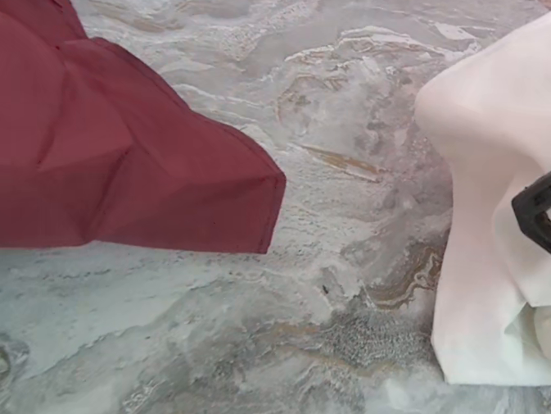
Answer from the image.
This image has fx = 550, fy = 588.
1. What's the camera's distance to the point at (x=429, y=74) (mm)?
409 millimetres.
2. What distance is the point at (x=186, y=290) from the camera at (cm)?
28.1 centimetres.
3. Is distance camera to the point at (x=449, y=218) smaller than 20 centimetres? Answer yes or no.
No.
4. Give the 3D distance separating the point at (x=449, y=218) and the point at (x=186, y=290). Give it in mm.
157 millimetres.
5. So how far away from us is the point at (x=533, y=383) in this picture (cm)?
25.6 centimetres.
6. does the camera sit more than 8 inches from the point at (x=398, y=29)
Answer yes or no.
Yes.
